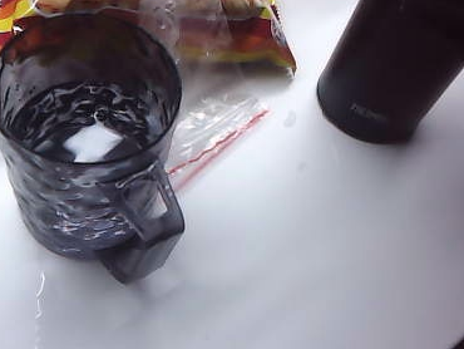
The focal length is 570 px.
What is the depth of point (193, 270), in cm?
28.8
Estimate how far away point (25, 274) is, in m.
0.28
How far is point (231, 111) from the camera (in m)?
0.34
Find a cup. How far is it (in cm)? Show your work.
Location: (85, 89)
Opposite edges: (83, 14), (87, 257)
Apparent size = √((87 − 83)² + (257 − 14)²) = 243 px
True size ≈ 11.5 cm
Depth = focal length × true size / apparent size = 570 × 11.5 / 243 = 27.0 cm
